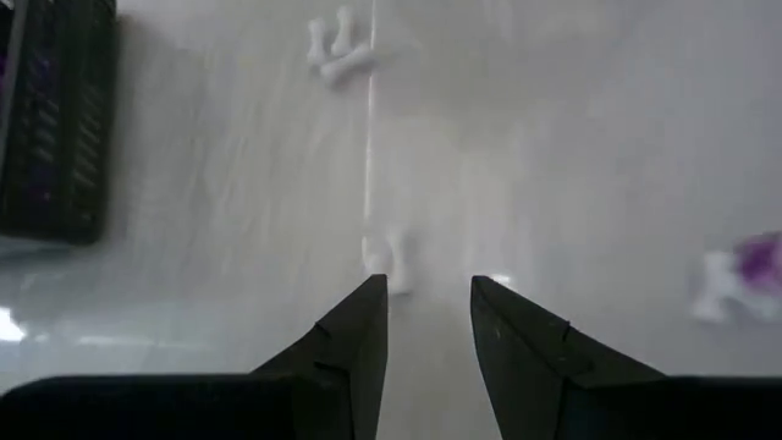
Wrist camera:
Prompt: need to line the fingers up with the black basket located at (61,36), which way, left or right?
Response: left

Prompt: How should the TCP move vertically in its camera image, up or down, to point straight at the black basket?
Response: up

Prompt: How far is the black basket beyond where the jaws currently end, along the gripper axis (m)?
Response: 0.064

